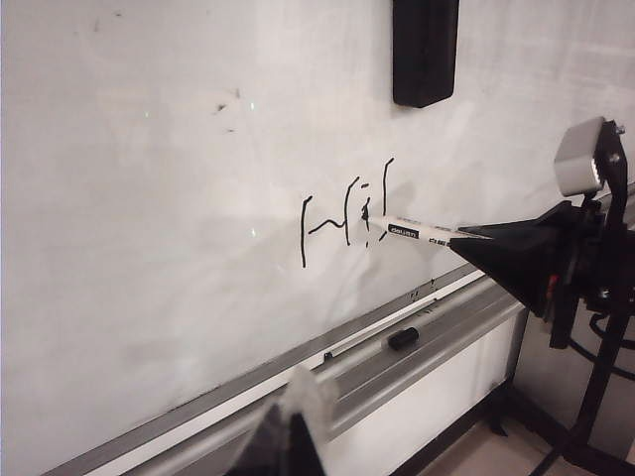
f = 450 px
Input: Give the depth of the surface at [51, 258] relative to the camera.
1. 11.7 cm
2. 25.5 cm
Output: 2. 25.5 cm
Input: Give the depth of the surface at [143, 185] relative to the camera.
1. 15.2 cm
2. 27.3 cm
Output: 2. 27.3 cm
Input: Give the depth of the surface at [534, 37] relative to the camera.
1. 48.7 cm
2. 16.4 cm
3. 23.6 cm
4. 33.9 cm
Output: 1. 48.7 cm
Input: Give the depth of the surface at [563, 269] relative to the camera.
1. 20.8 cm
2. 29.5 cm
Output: 2. 29.5 cm
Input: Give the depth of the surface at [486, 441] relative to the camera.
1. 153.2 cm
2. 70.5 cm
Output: 1. 153.2 cm
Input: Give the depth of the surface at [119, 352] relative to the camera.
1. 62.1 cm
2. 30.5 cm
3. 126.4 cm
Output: 2. 30.5 cm
